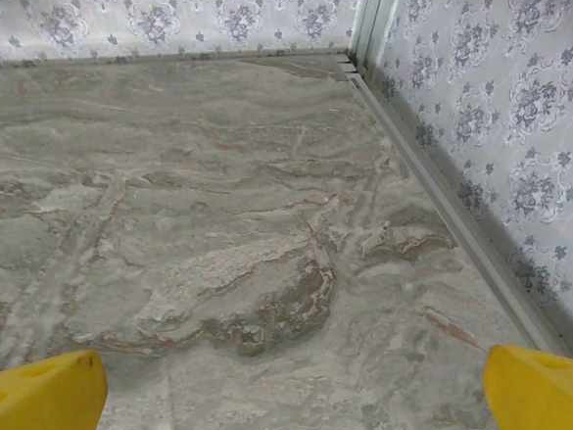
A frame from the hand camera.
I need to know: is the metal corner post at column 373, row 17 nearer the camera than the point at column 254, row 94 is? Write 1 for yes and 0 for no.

0

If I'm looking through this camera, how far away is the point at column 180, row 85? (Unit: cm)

about 48.8 cm

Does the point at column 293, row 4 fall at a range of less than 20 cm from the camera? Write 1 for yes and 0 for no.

0

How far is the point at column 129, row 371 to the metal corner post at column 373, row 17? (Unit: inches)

about 22.3 in

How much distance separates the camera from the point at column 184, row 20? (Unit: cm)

about 52.4 cm

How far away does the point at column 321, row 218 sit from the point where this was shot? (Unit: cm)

about 36.6 cm

